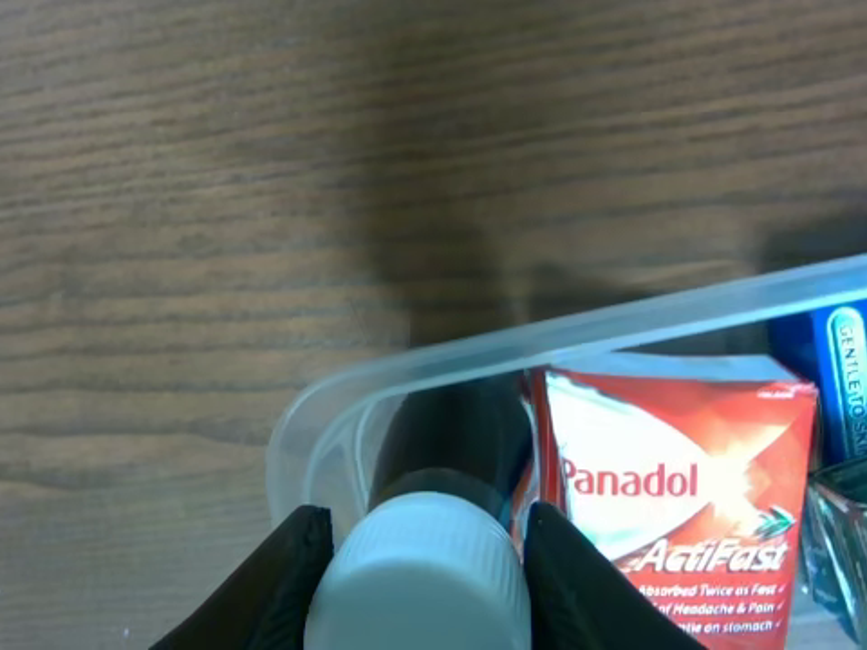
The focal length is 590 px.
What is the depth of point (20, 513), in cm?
21.1
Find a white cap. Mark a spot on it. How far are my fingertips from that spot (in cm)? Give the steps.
Where the fingertips would meet: at (407, 533), depth ≈ 9.5 cm
White cap: at (421, 589), depth ≈ 7.3 cm
Ahead = object depth − fingertip depth = 7.3 − 9.5 = -2.2 cm
Right of the fingertips ≈ 0.2 cm
Down from the fingertips ≈ -0.1 cm
Distance = √(ahead² + right² + down²) = √((-2.2)² + 0.2² + (-0.1)²) = 2.2 cm
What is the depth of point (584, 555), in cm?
7.4
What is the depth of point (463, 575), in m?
0.073
